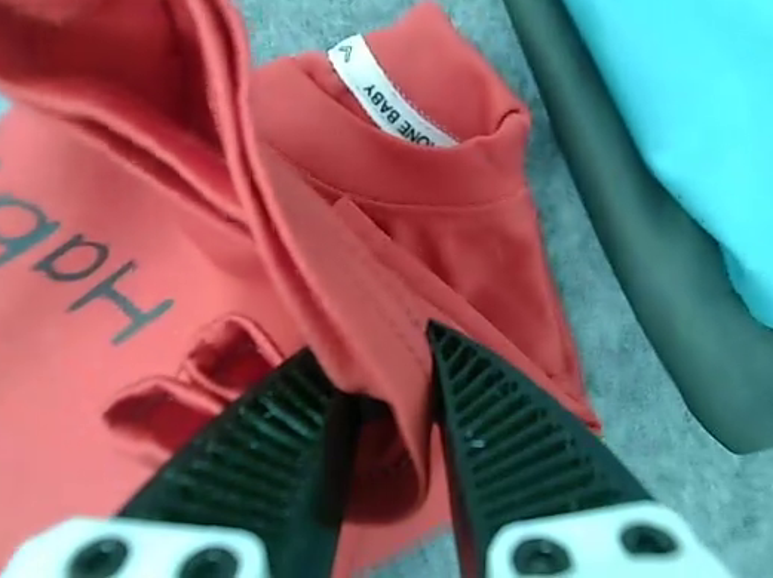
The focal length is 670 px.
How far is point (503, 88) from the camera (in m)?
0.18
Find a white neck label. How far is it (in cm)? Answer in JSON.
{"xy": [389, 95], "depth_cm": 17.4}
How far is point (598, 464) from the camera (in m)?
0.09
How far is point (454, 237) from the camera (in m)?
0.18
